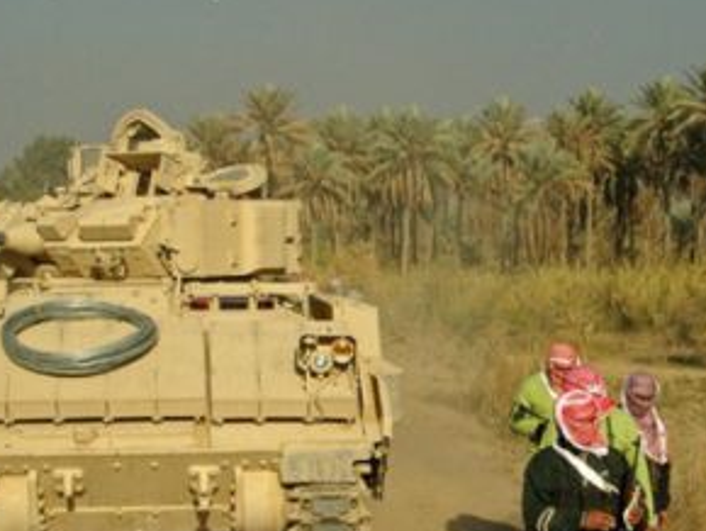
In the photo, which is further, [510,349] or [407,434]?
[510,349]

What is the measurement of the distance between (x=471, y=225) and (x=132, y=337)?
171 ft

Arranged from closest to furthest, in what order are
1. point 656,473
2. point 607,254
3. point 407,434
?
point 656,473
point 407,434
point 607,254

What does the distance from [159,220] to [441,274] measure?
29.6m

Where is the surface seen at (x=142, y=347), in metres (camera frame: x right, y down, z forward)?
(-1.28, 0.50, 9.80)

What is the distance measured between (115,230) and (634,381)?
172 inches

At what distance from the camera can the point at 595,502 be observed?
6.67m

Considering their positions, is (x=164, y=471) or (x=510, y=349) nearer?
(x=164, y=471)

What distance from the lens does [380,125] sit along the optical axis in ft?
196

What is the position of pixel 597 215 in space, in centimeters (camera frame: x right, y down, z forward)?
(930, -190, 6048)

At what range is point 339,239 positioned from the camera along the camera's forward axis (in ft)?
181

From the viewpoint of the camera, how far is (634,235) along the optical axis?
5955 cm

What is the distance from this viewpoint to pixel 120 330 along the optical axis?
1005 cm

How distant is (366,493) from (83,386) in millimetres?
1826

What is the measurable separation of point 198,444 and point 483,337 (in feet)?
75.2

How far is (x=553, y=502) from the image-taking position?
6.72 m

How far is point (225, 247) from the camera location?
1221 centimetres

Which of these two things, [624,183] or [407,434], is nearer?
[407,434]

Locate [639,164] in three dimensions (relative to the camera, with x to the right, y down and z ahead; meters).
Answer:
(10.18, -3.59, 56.57)

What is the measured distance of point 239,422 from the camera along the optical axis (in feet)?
32.0

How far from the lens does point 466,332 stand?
3392 centimetres

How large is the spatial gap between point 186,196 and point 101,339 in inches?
100

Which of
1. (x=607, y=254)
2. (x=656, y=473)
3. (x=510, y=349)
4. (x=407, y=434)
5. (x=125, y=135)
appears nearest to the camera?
(x=656, y=473)
